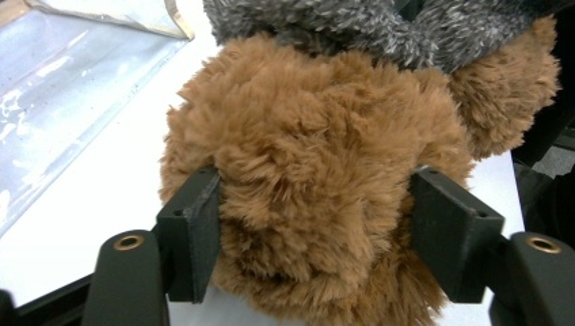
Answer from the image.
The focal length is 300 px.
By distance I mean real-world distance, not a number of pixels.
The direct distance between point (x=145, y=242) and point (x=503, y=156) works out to 262 mm.
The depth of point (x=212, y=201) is 77 mm.
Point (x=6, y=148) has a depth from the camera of 218 mm.
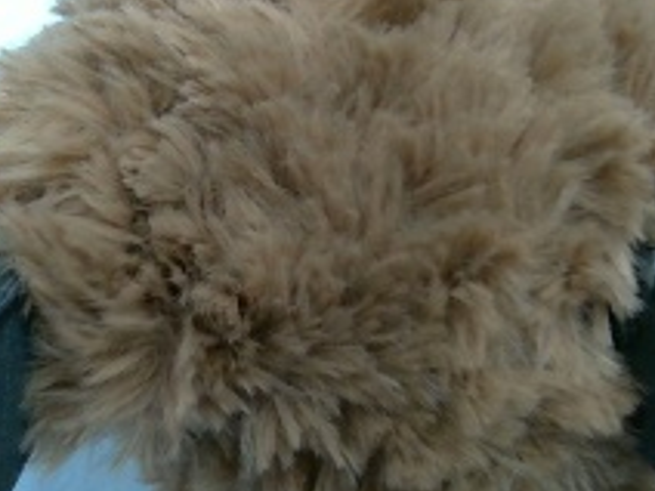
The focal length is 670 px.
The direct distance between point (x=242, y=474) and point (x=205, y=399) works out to 12 mm.
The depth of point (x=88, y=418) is 79 mm.
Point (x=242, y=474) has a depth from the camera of 81 mm.
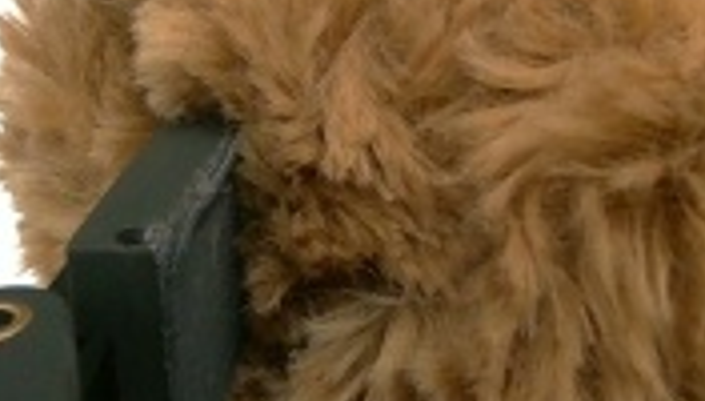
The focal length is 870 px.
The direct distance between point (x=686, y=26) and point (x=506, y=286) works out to 27 mm.
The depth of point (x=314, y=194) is 81 mm.
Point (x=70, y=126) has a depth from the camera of 101 mm.
